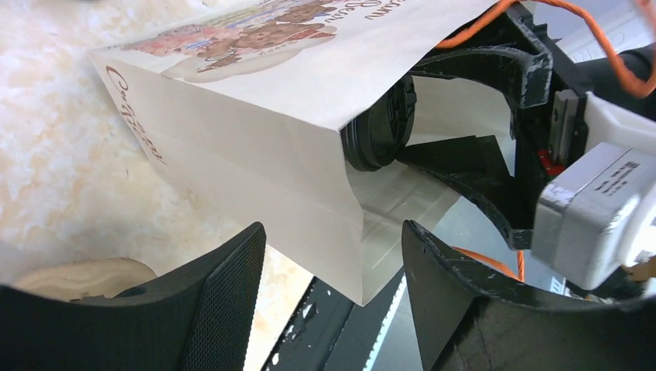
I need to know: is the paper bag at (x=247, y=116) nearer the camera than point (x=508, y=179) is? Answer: Yep.
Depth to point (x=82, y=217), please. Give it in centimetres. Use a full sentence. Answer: Along the camera's viewing axis, point (x=82, y=217) is 29.9 centimetres out.
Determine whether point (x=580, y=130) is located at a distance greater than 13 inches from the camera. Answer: Nope.
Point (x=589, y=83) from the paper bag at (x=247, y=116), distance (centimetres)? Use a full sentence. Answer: The 3D distance between point (x=589, y=83) and the paper bag at (x=247, y=116) comes to 15.0 centimetres.
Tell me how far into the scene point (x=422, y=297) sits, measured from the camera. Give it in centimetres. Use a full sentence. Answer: From the viewpoint of this photo, point (x=422, y=297) is 11.5 centimetres away.
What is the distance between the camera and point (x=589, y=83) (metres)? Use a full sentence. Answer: In this image, the depth of point (x=589, y=83) is roughly 0.148 metres.
